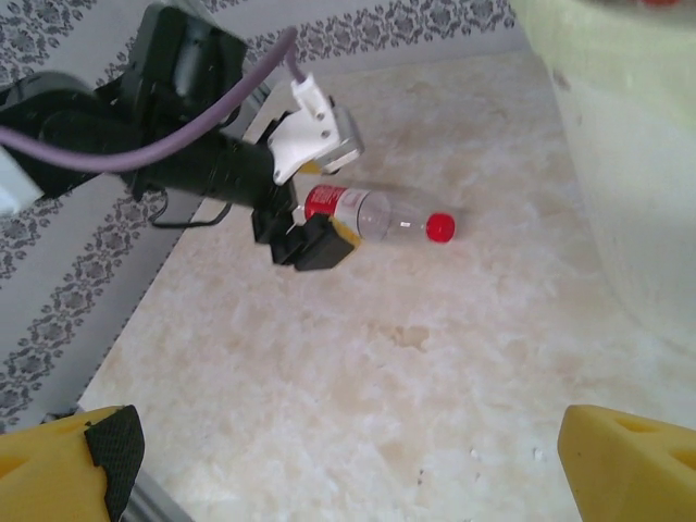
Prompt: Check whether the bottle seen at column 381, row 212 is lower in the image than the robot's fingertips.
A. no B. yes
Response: A.

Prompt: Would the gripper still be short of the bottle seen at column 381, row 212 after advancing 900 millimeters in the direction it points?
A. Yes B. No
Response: B.

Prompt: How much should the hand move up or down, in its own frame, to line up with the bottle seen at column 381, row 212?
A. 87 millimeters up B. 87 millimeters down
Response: B.

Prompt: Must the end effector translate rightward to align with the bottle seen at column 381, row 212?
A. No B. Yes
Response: B.

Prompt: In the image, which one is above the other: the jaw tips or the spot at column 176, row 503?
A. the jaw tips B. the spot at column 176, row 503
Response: A.

